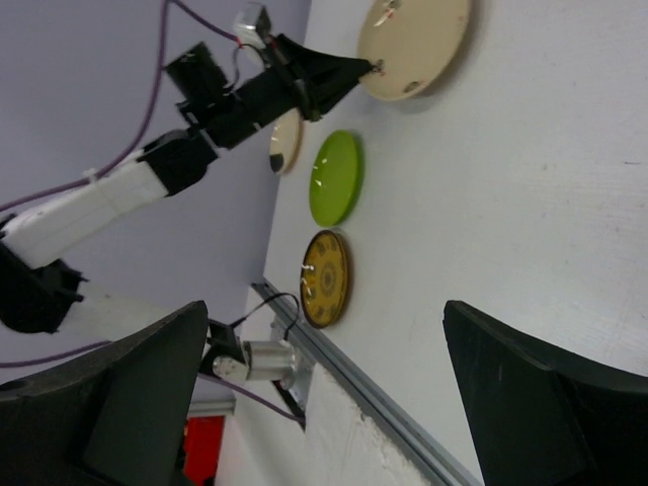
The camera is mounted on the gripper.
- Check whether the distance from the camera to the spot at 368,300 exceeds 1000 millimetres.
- No
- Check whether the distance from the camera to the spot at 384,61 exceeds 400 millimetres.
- Yes
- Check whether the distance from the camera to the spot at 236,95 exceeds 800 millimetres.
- No
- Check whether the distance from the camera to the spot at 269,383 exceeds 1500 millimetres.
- No
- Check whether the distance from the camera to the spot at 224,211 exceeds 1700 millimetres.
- No
